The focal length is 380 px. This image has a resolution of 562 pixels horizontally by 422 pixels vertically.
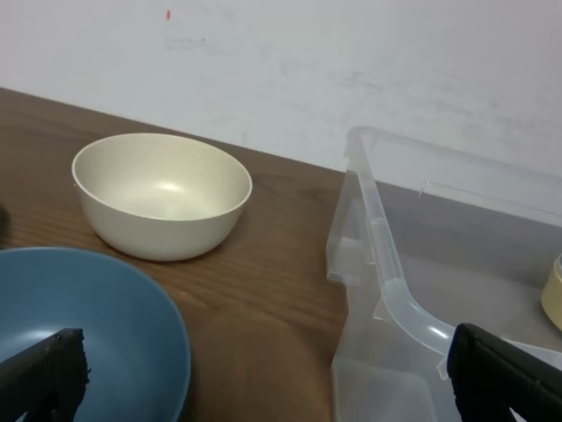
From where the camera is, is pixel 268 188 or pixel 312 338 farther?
pixel 268 188

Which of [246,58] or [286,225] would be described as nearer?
[286,225]

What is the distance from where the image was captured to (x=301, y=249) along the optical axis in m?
0.418

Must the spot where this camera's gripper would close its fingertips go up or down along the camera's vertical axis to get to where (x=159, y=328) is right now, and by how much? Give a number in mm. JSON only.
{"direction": "down", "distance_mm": 43}

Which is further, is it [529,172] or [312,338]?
[529,172]

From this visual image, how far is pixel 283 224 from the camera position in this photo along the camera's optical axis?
0.450m

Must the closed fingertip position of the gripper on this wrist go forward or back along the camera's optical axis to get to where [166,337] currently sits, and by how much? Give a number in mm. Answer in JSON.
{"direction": "forward", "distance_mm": 142}

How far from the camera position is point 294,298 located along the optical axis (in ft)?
1.154

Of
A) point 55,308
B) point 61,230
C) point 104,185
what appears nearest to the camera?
point 55,308

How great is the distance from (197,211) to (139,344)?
0.193m

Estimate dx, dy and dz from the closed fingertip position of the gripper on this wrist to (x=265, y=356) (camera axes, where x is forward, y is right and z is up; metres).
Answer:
(0.196, -0.006, -0.078)

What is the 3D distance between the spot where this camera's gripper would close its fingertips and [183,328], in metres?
0.148

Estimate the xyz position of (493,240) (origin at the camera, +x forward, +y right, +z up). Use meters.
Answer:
(0.435, 0.236, -0.033)

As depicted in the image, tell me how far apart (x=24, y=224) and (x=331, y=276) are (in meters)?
0.301

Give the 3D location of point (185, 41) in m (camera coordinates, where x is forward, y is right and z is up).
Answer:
(0.533, -0.136, 0.241)

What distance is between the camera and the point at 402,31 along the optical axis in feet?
1.677

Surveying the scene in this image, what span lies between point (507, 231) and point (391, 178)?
5.79 inches

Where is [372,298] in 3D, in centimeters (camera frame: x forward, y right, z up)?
(19.4, 4.6, -4.4)

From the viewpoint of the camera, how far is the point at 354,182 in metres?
0.290

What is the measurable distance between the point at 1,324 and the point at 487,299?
0.445 metres

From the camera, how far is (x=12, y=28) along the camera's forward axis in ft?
1.755

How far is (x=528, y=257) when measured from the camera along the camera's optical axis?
17.39 inches

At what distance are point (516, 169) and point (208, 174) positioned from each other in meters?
0.321

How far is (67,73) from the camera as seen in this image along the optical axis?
564 mm

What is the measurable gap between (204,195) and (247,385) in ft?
0.738

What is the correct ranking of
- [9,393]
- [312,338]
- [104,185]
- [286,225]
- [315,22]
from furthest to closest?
1. [315,22]
2. [286,225]
3. [104,185]
4. [312,338]
5. [9,393]

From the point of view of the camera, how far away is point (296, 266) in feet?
1.280
